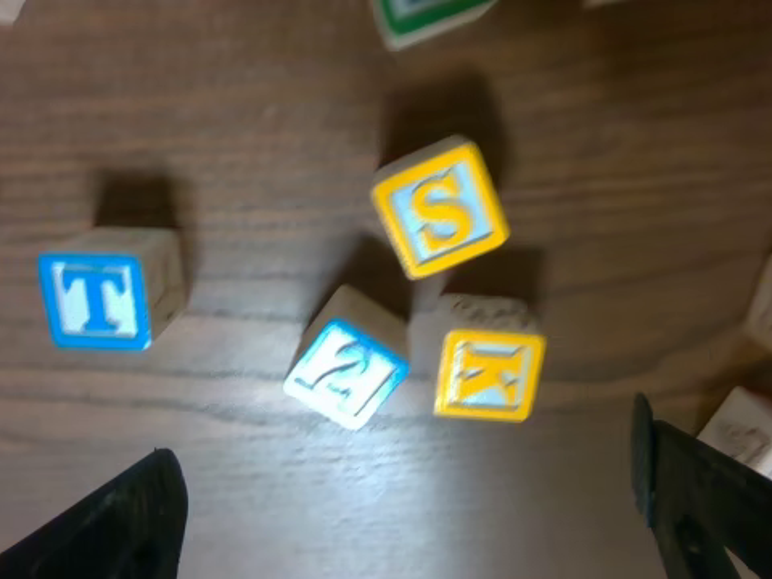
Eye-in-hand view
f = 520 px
Question: How wide does the yellow cube seen at x=492, y=343 measure?
Answer: 3.1 cm.

Question: Distance from the blue-faced cube seen at x=351, y=369 to the yellow cube seen at x=492, y=343?
Answer: 4.4 cm.

